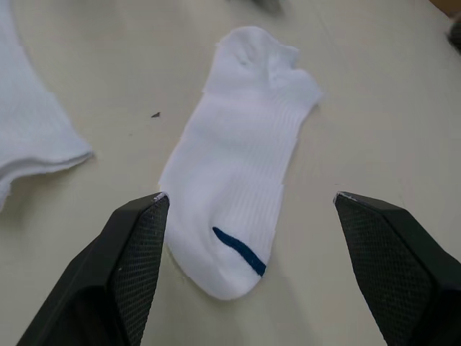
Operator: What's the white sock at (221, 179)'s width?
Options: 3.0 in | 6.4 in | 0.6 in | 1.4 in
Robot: 3.0 in
